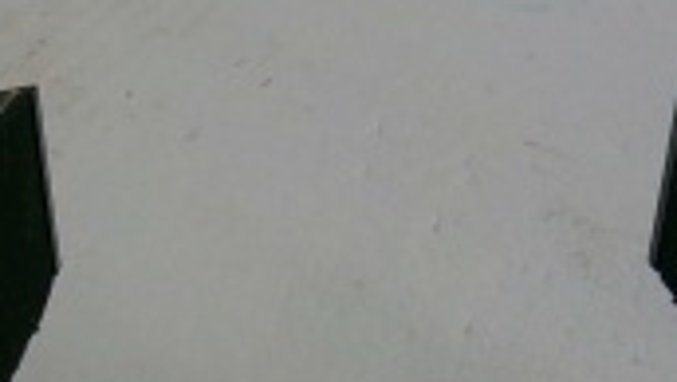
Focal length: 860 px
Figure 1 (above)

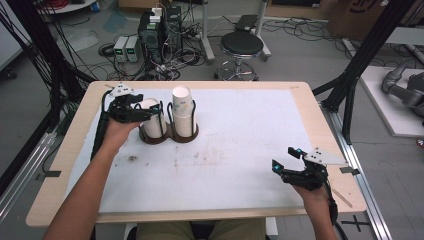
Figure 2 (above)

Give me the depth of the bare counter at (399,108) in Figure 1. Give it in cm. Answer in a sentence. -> The estimated depth of the bare counter at (399,108) in Figure 1 from the camera is 26.3 cm.
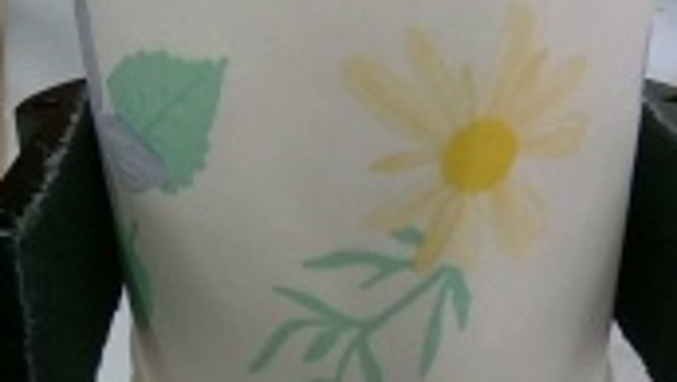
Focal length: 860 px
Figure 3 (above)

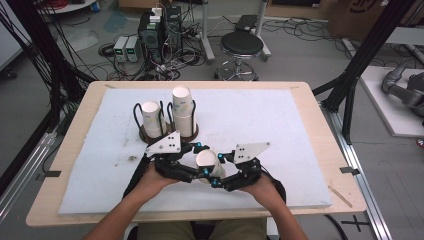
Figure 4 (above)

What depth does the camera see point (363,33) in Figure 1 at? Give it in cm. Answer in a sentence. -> Point (363,33) in Figure 1 sits 29.3 cm from the camera.
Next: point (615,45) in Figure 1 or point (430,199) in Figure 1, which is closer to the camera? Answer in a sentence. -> Of point (615,45) in Figure 1 and point (430,199) in Figure 1, the one in front from the camera's view is point (430,199) in Figure 1.
